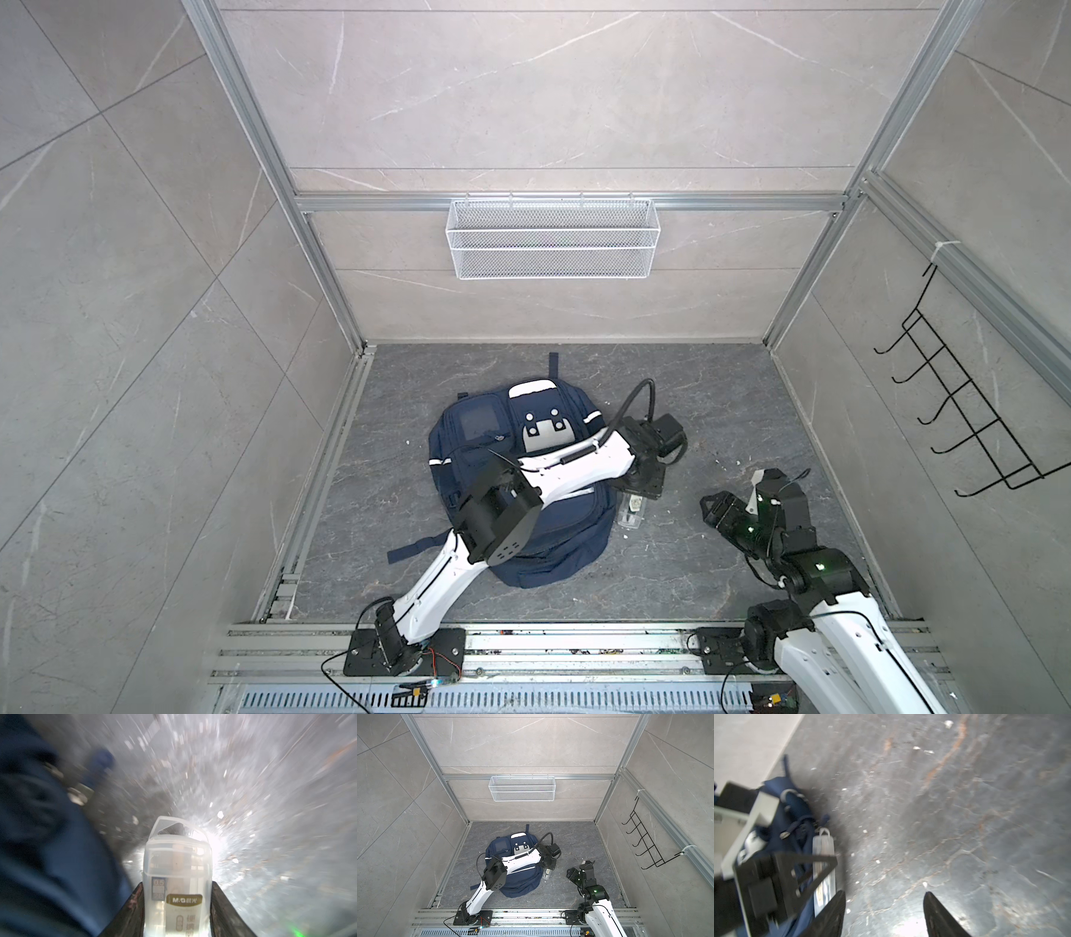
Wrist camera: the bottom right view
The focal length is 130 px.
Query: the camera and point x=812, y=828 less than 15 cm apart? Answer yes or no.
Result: No
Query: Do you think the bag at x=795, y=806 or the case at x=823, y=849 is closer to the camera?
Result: The case
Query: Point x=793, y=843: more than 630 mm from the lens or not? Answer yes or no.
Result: No
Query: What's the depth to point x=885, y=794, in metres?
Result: 0.211 m
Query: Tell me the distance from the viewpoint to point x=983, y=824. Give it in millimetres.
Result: 141 mm
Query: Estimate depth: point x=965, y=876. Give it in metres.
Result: 0.145 m
